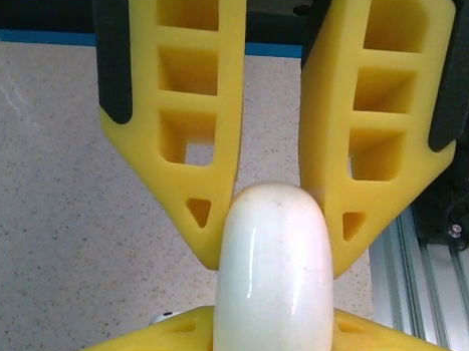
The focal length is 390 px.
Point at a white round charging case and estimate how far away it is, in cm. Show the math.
Location: (271, 246)
Edges: (215, 304), (332, 304)
Size in pixels = 332 - 215 = 117 px
Real size ≈ 1.9 cm
Distance from the camera = focal length · real size / size in pixels = 390 · 1.9 / 117 = 6.3 cm
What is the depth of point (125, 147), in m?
0.071
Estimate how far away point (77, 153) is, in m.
0.487
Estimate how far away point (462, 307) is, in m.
0.349
